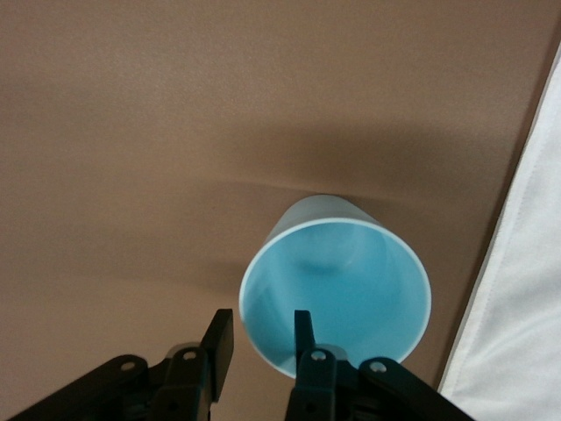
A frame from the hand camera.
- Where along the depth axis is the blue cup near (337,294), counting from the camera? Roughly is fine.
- ~200 millimetres.
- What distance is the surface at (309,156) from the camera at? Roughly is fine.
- ~203 millimetres.
